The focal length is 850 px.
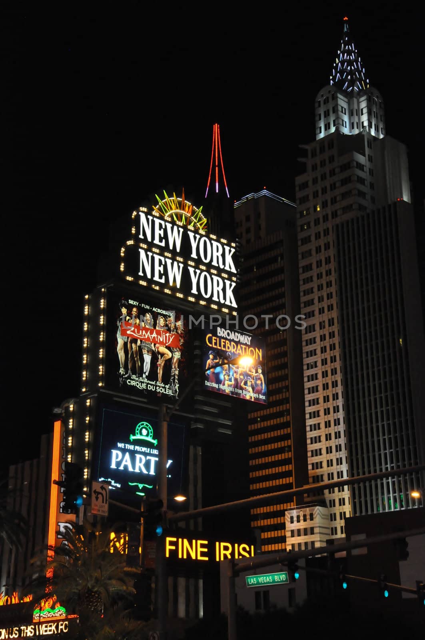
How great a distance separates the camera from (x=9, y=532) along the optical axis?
4991 centimetres

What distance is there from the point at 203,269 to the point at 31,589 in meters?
31.3

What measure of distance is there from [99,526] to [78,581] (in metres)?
2.86

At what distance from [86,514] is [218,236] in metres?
30.4

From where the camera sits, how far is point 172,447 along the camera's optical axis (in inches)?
2436

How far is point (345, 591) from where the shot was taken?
69.0m

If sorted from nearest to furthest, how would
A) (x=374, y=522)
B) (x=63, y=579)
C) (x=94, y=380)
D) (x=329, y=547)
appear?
(x=329, y=547)
(x=63, y=579)
(x=94, y=380)
(x=374, y=522)

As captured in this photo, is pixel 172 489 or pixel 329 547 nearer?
pixel 329 547

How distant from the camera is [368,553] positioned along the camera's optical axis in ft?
224

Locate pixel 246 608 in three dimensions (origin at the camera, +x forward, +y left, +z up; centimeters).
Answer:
(7244, -291, -2463)

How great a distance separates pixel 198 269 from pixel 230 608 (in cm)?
4110

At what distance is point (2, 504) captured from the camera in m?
48.8

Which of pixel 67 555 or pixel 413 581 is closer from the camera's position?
pixel 67 555

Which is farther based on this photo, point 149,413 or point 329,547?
point 149,413

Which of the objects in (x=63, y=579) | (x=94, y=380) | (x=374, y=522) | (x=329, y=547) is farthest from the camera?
(x=374, y=522)

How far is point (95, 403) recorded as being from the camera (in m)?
57.8

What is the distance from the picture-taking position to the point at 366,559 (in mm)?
68000

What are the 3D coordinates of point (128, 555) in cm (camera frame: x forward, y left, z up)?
(2780, 277, -773)

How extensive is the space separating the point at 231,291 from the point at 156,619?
46.3 metres

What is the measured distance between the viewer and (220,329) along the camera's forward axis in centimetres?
6556

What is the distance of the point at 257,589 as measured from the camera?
72.6 meters

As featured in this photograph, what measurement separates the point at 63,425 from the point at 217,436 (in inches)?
503

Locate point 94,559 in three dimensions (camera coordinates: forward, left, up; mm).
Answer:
(42500, 5936, -12023)
